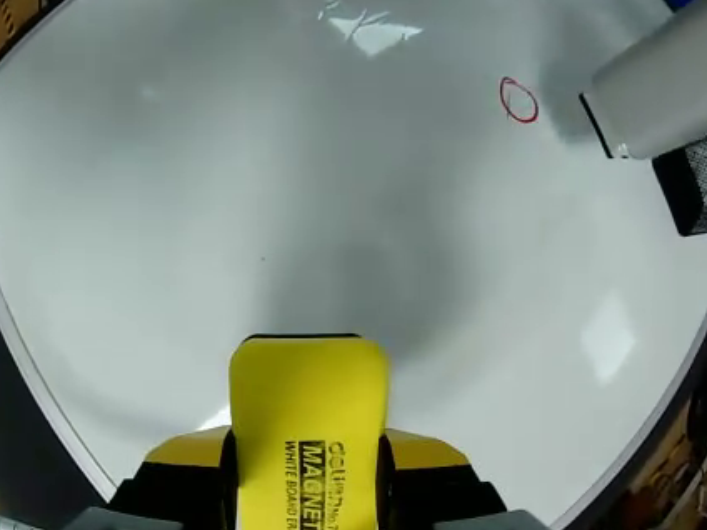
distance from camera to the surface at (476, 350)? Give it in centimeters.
17 cm from the camera.
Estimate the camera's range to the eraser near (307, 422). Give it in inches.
About 3 in from the camera.
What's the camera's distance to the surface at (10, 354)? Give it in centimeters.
14 cm or so.
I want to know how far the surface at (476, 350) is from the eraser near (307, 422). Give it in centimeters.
I get 11 cm.
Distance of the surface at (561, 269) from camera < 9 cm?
no
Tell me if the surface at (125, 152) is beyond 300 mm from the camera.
no
